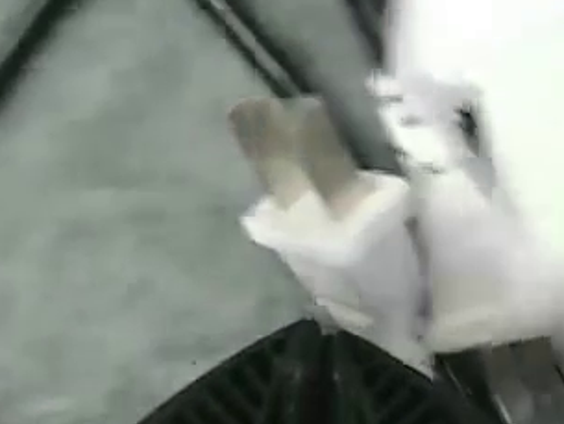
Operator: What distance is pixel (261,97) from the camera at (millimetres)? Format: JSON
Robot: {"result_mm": 119}
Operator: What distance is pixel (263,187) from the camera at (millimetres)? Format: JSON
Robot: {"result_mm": 122}
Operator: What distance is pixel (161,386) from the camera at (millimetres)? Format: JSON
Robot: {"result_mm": 132}
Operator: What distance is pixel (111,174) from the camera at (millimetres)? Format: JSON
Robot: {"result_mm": 124}
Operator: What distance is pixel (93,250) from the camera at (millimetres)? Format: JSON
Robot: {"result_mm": 127}
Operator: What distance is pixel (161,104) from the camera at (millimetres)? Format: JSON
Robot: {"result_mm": 121}
